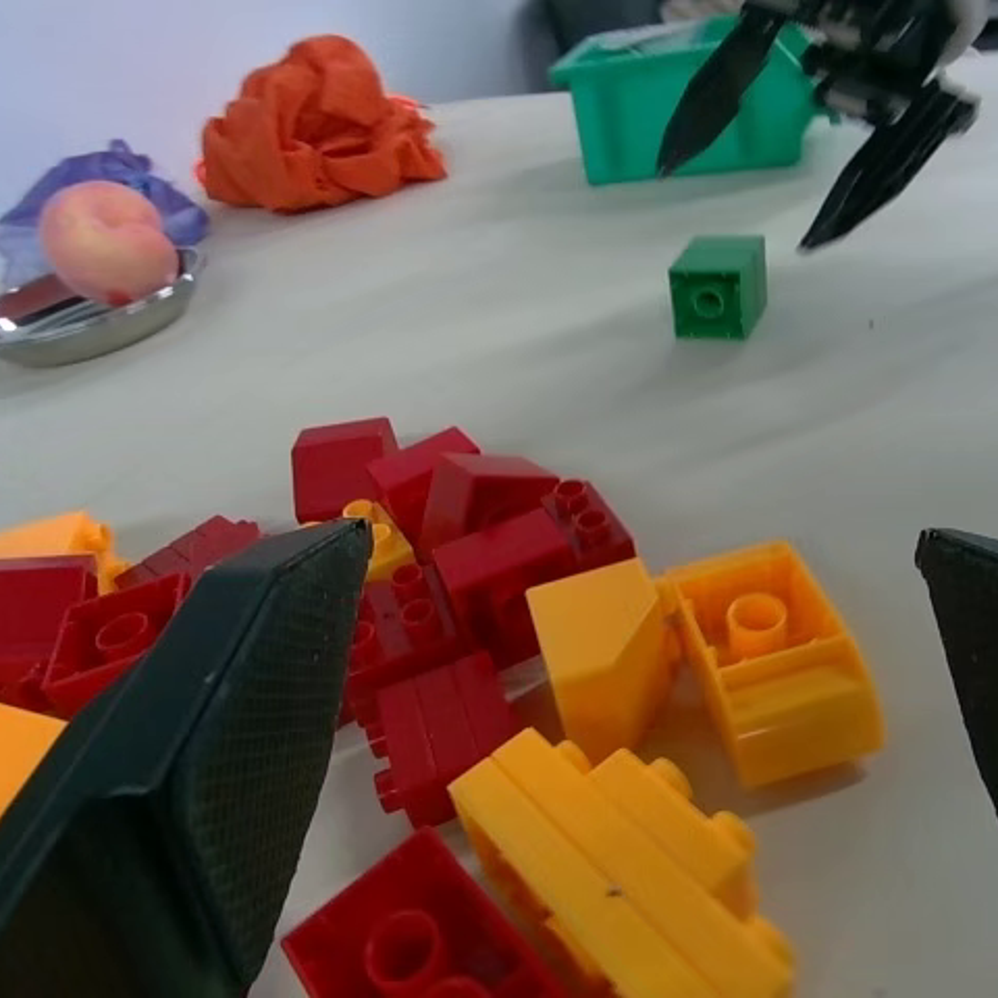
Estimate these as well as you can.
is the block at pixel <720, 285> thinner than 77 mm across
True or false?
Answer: true
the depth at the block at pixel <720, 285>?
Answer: ~334 mm
